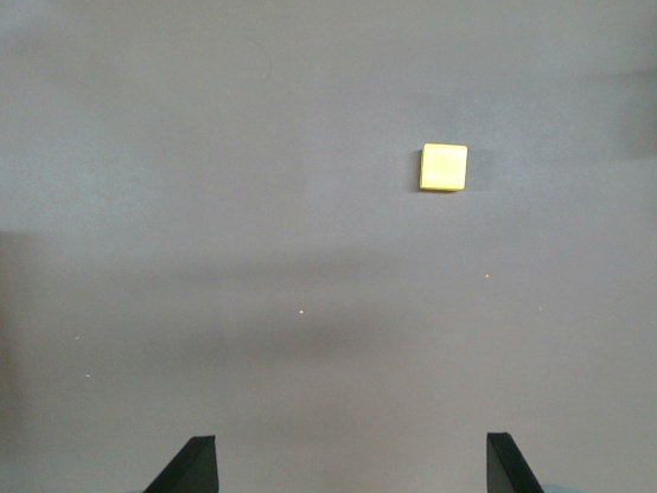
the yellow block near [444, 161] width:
0.052 meters
